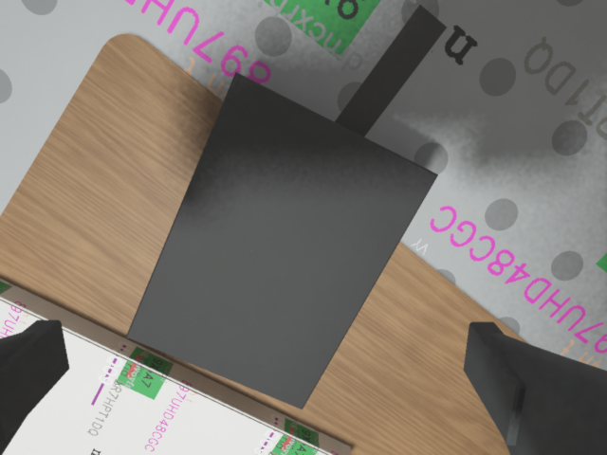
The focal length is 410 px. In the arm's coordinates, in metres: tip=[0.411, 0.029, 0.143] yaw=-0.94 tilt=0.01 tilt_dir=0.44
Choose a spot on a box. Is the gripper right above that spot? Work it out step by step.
Box: pixel (276, 244)
Spot straight below the gripper: (282, 246)
Offset right in the picture ≈ -0.002 m
Offset up in the picture ≈ 0.002 m
Picture right, in the arm's axes = (cos(yaw), sin(yaw)) = (cos(-0.94), sin(-0.94)) = (0.590, -0.808)
Picture up, in the arm's axes = (-sin(yaw), cos(yaw)) = (0.808, 0.590)
Move = offset right × picture right + offset up × picture up = -0.002 × (0.590, -0.808) + 0.002 × (0.808, 0.590) = (0.000, 0.003) m
Target = tip + move = (0.411, 0.029) + (0.000, 0.003) = (0.411, 0.032) m
Length of the move = √(0.000² + 0.003²) = 0.003 m
Lined up (within 0.02 m)? 0.003 < 0.02, so yes
